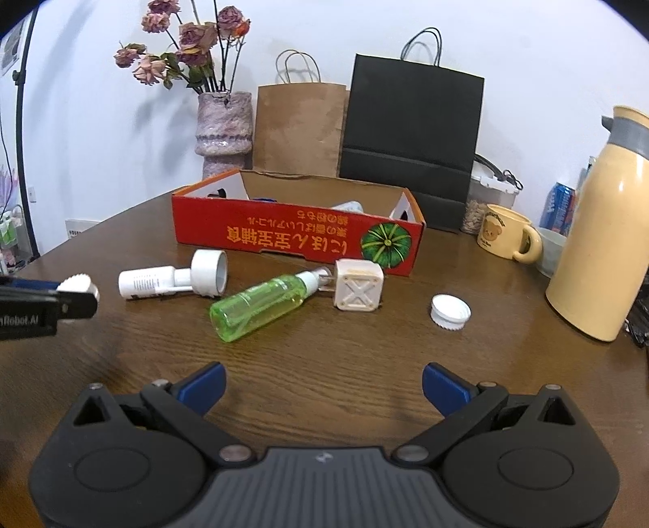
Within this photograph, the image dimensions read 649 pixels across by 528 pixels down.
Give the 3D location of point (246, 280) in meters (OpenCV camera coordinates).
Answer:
(-0.088, -0.014, 0.324)

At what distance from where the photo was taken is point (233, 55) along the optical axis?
55.0 centimetres

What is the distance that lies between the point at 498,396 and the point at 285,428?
136mm

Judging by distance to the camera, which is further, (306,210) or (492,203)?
(492,203)

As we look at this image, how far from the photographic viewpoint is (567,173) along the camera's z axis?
52.4 centimetres

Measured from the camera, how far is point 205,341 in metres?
0.234

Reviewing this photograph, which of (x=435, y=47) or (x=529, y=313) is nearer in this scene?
(x=529, y=313)

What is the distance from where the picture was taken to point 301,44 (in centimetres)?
52.1

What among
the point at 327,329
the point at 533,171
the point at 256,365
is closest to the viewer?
the point at 256,365

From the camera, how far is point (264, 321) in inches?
9.86

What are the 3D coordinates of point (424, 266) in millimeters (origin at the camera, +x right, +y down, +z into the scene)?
(137, -37, 402)

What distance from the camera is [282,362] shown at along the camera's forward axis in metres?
0.224

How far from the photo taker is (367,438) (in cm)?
17.3

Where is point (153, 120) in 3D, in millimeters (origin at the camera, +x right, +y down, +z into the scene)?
(-509, -510, 675)

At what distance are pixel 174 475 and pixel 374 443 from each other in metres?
0.151

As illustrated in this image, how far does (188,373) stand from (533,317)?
38.3cm

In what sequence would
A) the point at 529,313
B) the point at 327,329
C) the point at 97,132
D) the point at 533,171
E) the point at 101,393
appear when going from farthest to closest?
the point at 97,132 > the point at 533,171 > the point at 529,313 > the point at 327,329 > the point at 101,393

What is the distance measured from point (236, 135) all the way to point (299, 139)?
0.140 metres

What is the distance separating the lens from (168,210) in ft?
1.744

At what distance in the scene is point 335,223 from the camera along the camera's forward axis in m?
0.344

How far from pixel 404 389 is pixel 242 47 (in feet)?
2.621

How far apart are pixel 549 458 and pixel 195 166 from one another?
88.7cm
